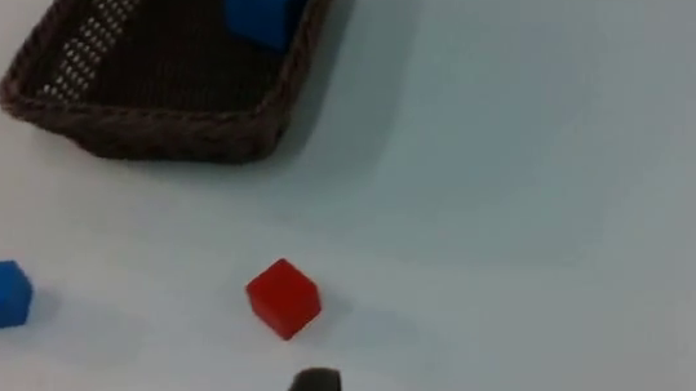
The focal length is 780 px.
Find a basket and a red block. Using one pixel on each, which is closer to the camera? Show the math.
Basket: pixel (133, 70), depth: about 58.9 cm
Red block: pixel (286, 302), depth: about 43.6 cm
Comparison: 43.6 < 58.9
Answer: red block
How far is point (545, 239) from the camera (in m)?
0.488
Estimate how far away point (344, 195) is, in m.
0.518
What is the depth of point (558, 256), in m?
0.480
